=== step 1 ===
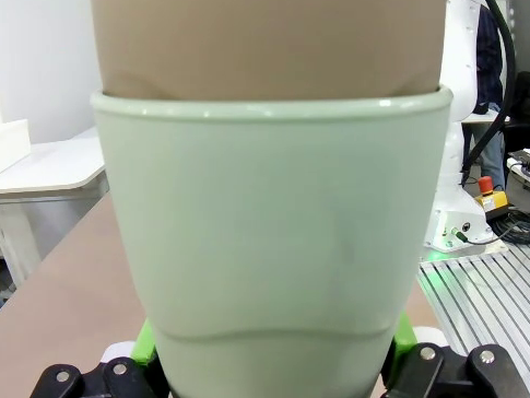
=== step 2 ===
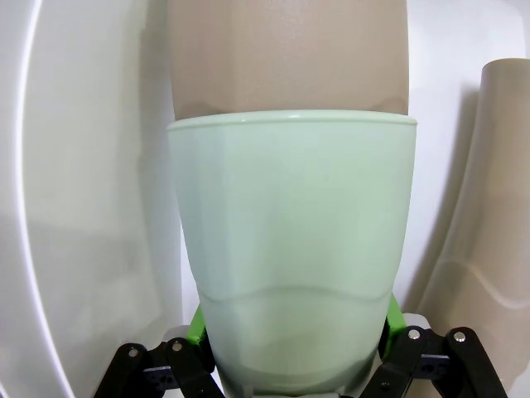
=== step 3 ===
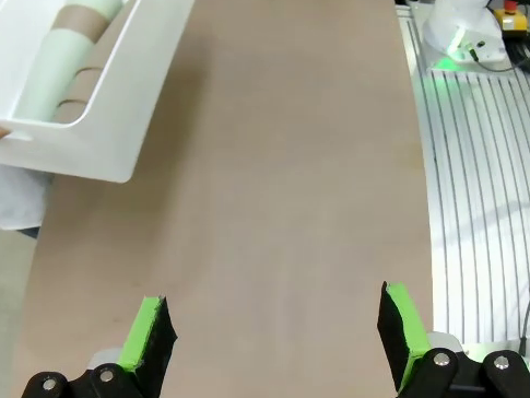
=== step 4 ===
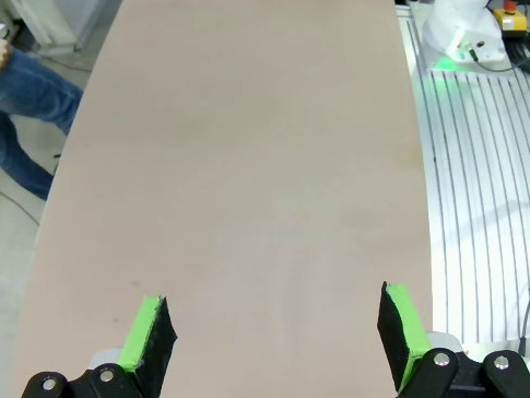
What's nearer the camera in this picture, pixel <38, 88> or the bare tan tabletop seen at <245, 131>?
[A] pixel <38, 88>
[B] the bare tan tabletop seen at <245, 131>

[B] the bare tan tabletop seen at <245, 131>

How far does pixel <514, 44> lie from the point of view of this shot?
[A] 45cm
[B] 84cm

[B] 84cm

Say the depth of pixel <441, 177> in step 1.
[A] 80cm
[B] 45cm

[A] 80cm

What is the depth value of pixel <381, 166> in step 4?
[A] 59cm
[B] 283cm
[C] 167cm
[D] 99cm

[A] 59cm

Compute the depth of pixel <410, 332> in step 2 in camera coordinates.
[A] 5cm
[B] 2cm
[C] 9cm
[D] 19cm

[C] 9cm

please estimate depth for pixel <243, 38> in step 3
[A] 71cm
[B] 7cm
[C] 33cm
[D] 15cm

[A] 71cm

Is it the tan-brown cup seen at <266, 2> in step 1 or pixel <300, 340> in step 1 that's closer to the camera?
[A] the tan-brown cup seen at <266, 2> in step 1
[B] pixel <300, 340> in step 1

[A] the tan-brown cup seen at <266, 2> in step 1

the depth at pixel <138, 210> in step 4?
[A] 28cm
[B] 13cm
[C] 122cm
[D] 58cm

[D] 58cm

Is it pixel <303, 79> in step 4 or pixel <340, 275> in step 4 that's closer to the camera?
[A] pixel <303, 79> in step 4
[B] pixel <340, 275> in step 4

[B] pixel <340, 275> in step 4

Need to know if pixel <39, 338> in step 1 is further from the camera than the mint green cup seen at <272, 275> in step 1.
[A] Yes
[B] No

[A] Yes

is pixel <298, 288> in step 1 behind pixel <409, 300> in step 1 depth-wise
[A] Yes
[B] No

[B] No

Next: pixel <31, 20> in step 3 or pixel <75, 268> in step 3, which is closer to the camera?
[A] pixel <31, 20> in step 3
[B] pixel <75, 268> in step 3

[A] pixel <31, 20> in step 3

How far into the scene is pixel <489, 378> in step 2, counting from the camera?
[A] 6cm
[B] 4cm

[A] 6cm

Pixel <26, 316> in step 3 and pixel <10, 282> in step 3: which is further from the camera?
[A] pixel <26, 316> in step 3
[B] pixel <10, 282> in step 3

[B] pixel <10, 282> in step 3

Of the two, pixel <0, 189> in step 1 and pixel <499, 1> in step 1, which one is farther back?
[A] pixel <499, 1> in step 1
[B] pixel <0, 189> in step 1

[A] pixel <499, 1> in step 1

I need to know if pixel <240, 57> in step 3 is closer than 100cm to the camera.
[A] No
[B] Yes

[B] Yes

